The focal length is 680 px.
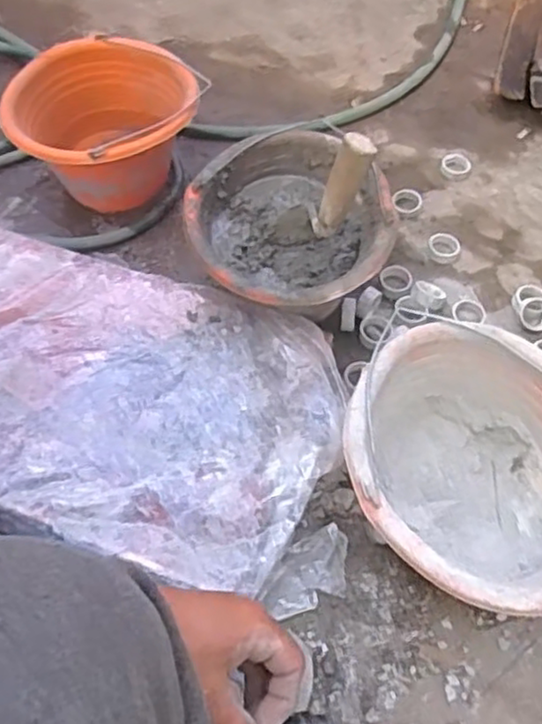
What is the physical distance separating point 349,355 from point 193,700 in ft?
1.699

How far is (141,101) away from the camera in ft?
3.220

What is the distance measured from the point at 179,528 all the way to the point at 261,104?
715 mm

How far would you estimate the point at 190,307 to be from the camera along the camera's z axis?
815mm

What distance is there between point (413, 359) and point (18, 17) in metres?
1.091

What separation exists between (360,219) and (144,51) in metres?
0.423

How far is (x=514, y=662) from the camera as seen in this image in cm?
70.3

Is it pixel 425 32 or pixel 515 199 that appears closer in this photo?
pixel 515 199

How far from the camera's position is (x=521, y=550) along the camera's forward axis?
66.8 cm

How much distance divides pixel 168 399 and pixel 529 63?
72.2 cm

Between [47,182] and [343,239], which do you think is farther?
[47,182]

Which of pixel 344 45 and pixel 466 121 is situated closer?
pixel 466 121

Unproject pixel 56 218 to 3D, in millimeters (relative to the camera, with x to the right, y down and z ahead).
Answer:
(-318, -214, 984)

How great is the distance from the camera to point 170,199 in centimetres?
98.5

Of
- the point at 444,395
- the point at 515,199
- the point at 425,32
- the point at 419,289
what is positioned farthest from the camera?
the point at 425,32

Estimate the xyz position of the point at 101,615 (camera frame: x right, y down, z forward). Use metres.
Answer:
(-0.059, 0.087, 0.248)

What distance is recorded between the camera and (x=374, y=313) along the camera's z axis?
0.870m

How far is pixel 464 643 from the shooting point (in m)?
0.710

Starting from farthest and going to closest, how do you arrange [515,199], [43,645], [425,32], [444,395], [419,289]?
[425,32], [515,199], [419,289], [444,395], [43,645]

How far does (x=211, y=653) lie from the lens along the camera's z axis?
40.2 cm

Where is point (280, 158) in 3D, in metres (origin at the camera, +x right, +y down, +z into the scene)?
(0.013, -0.262, 0.845)

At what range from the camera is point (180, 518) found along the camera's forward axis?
2.268ft

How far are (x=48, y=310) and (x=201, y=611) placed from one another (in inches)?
19.68
